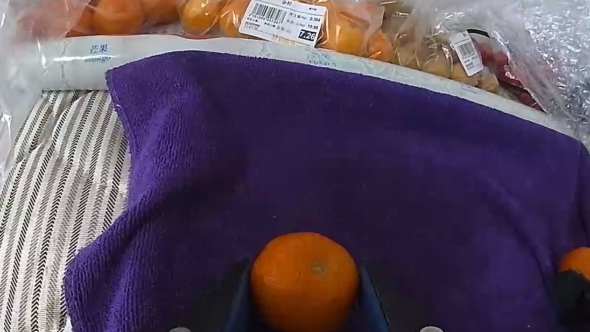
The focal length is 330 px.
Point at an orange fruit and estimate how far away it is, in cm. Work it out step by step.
Location: (302, 276)
Endpoints: (254, 262), (352, 307)
Span in pixels = √((352 − 254)² + (307 − 262)²) = 108 px
Physical span ≈ 3.7 cm
Distance from the camera = focal length × physical span / span in pixels = 330 × 3.7 / 108 = 11.3 cm
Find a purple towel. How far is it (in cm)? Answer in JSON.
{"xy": [470, 201], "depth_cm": 18.4}
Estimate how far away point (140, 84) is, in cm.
13.4
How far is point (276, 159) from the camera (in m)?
0.164
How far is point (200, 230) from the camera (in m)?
0.118
